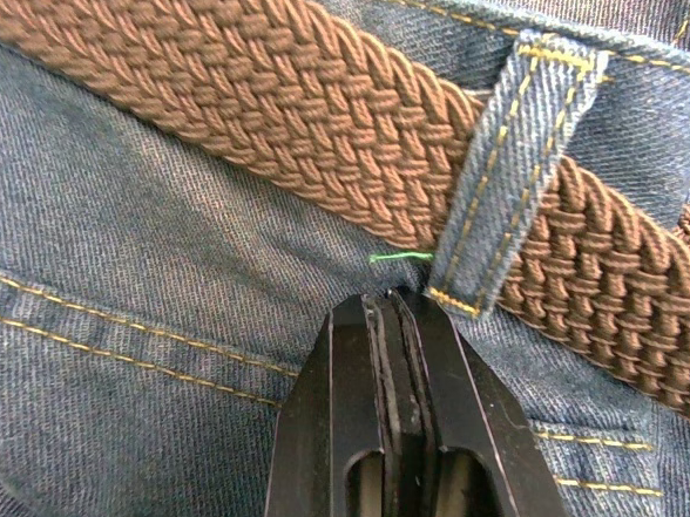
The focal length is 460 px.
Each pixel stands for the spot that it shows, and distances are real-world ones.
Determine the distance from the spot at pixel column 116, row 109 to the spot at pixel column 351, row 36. It's about 1.9 in.
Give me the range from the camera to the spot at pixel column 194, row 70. Depth: 3.2 in.
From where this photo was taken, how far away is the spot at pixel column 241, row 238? Maybe 3.6 in.
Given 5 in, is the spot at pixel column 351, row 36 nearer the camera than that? Yes
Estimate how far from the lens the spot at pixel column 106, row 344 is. I'd estimate 3.4 in.
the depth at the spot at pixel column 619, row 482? Somewhere near 3.3 in.
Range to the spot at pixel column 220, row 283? 3.7 in.
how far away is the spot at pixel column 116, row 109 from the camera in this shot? The camera is 3.5 in from the spot at pixel column 116, row 109.
